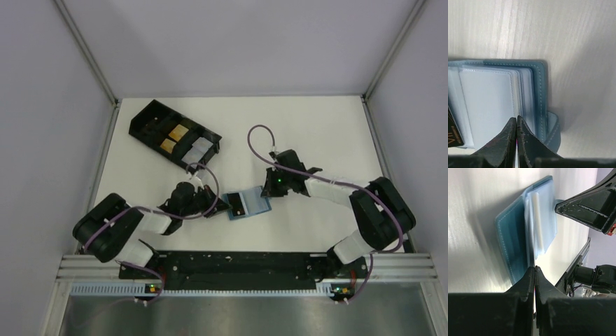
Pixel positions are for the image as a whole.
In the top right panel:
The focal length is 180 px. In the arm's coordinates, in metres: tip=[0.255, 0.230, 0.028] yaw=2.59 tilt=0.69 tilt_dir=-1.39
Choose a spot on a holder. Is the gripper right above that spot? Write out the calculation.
Holder: pixel (536, 89)
Going straight down, the gripper lands at: (525, 112)
Offset right in the picture ≈ 0.011 m
Offset up in the picture ≈ 0.026 m
Picture right, in the arm's axes = (cos(yaw), sin(yaw)) = (cos(2.59), sin(2.59)) = (-0.852, 0.524)
Picture up, in the arm's axes = (-sin(yaw), cos(yaw)) = (-0.524, -0.852)
Move = offset right × picture right + offset up × picture up = 0.011 × (-0.852, 0.524) + 0.026 × (-0.524, -0.852) = (-0.023, -0.016) m
Target = tip + move = (0.255, 0.230) + (-0.023, -0.016) = (0.232, 0.214) m
Length of the move = √((-0.023)² + (-0.016)²) = 0.028 m
Lined up (within 0.02 m)? 0.028 ≥ 0.02, so no
